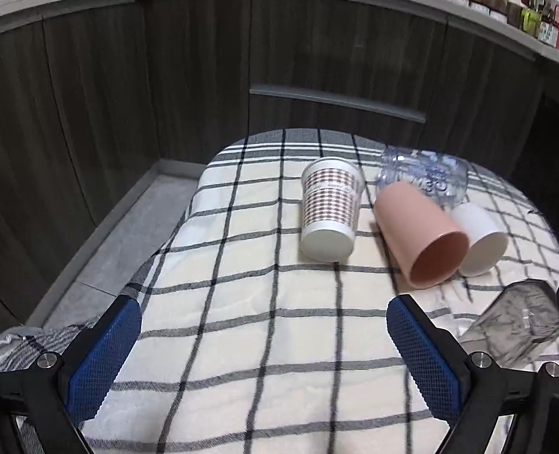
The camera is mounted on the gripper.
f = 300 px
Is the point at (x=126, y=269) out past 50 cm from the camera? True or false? True
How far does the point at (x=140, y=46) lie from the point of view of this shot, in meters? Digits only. 0.795
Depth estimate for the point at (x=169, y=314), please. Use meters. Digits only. 0.235
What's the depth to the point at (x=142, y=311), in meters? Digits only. 0.230
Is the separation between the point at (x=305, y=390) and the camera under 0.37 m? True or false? True
